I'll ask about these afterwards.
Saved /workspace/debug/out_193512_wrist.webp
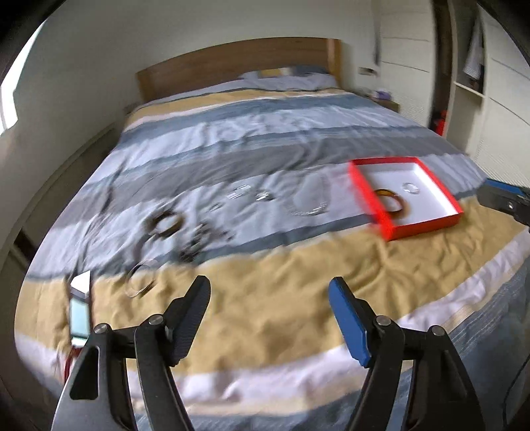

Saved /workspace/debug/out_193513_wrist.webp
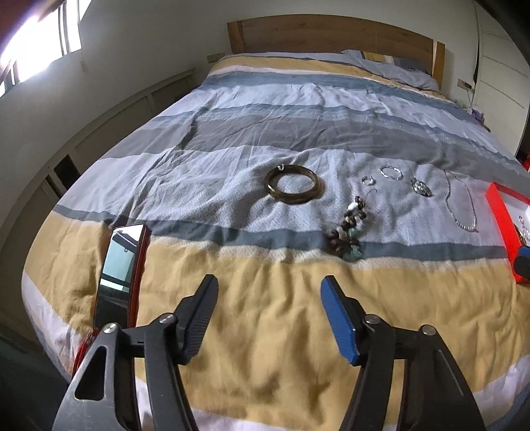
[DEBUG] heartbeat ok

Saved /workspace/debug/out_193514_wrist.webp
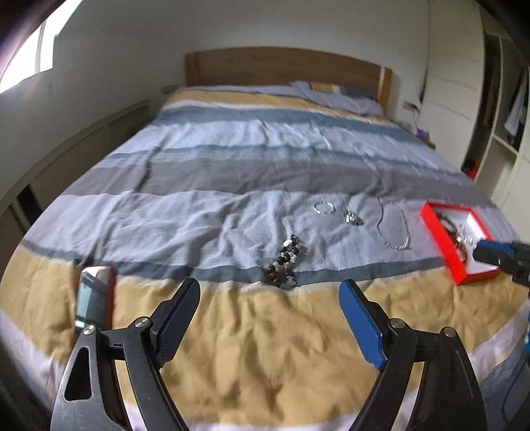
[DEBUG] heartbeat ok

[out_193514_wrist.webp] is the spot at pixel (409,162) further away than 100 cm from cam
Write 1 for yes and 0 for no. 0
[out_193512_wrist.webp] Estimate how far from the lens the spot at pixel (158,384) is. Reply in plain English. The spot at pixel (158,384) lies at roughly 4 cm from the camera.
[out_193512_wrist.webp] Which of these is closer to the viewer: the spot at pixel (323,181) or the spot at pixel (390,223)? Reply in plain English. Of the spot at pixel (390,223) and the spot at pixel (323,181), the one nearer the lens is the spot at pixel (390,223).
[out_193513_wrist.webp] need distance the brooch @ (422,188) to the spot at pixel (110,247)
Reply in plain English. Between the brooch @ (422,188) and the spot at pixel (110,247), the distance is 48 cm.
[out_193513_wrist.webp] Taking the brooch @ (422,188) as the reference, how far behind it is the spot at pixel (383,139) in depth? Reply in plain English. Behind the brooch @ (422,188), at a greater camera distance, sits the spot at pixel (383,139), by 10 cm.
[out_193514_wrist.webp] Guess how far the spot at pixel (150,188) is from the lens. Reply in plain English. The estimated depth of the spot at pixel (150,188) from the camera is 39 cm.
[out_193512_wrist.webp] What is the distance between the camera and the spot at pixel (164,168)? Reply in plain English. The range from the camera to the spot at pixel (164,168) is 55 cm.
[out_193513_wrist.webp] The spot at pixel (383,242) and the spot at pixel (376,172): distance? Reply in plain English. The real-world distance between the spot at pixel (383,242) and the spot at pixel (376,172) is approximately 13 cm.
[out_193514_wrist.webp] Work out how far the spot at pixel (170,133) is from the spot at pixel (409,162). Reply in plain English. Between the spot at pixel (170,133) and the spot at pixel (409,162), the distance is 94 cm.
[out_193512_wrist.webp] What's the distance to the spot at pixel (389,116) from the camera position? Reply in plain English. The distance from the camera to the spot at pixel (389,116) comes out to 77 cm.
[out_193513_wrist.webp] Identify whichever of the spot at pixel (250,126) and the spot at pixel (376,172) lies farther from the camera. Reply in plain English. Between the spot at pixel (250,126) and the spot at pixel (376,172), the greater distance from the camera belongs to the spot at pixel (250,126).
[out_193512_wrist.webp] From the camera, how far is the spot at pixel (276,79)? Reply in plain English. In camera coordinates, the spot at pixel (276,79) has a depth of 129 cm.
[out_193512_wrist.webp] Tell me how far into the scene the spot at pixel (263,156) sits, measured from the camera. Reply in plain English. The spot at pixel (263,156) lies at roughly 53 cm from the camera.
